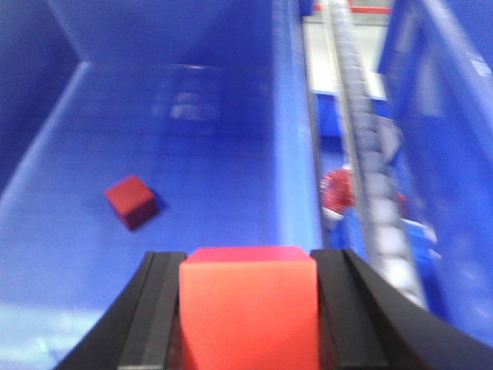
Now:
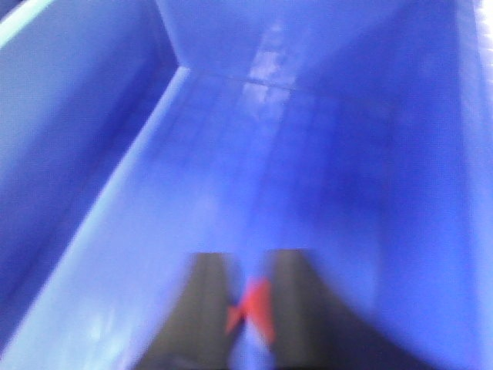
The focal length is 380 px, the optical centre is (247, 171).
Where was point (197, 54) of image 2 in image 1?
[94, 47]
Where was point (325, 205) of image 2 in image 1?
[219, 144]
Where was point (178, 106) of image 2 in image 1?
[85, 94]
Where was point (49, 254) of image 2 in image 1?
out of view
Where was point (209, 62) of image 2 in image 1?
[107, 53]
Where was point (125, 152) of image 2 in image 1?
[40, 136]
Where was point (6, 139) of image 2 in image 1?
out of view
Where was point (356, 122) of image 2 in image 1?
[239, 82]
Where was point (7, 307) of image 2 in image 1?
out of view
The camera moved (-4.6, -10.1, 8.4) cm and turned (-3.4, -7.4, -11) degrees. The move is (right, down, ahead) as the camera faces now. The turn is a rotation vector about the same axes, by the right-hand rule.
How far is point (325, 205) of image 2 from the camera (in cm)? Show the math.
Same point in image 1: (219, 144)
Lens distortion: small
Without the rotation = (219, 144) rotated by (3.4, 7.4, 11) degrees = (276, 121)
Disparity in y = 121 - 205 = -84 px
Pixels from centre = 121 - 171 = -50 px
Depth = (focal length × move down - pixels from centre × move ahead) / disparity = (380 × (-10.1) - (-50) × 8.4) / (-84) = (-3838 - (-420)) / (-84) = -3418 / (-84) = 40.7 cm
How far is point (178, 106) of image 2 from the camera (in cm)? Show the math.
Same point in image 1: (85, 94)
Lens distortion: small
Without the rotation = (85, 94) rotated by (3.4, 7.4, 11) degrees = (157, 50)
Disparity in y = 50 - 106 = -56 px
Pixels from centre = 50 - 171 = -121 px
Depth = (focal length × move down - pixels from centre × move ahead) / disparity = (380 × (-10.1) - (-121) × 8.4) / (-56) = (-3838 - (-1016.4)) / (-56) = -2821.6 / (-56) = 50.4 cm
